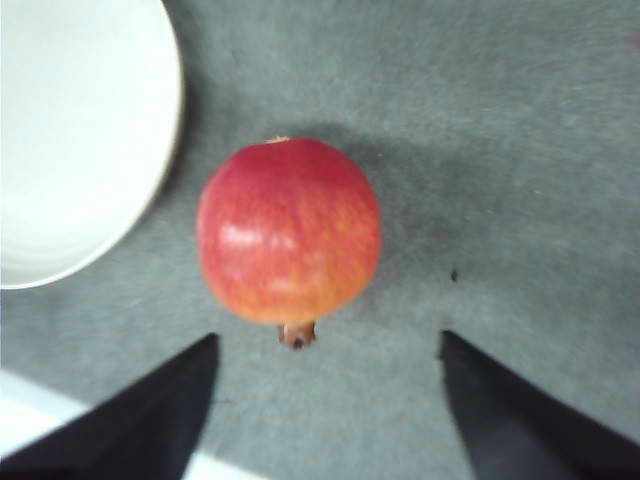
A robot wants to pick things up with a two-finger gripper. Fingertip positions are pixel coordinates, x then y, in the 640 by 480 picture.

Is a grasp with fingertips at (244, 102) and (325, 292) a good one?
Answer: No

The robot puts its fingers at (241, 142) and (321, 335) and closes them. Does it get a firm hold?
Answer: Yes

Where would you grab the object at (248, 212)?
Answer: [[272, 337], [312, 123]]

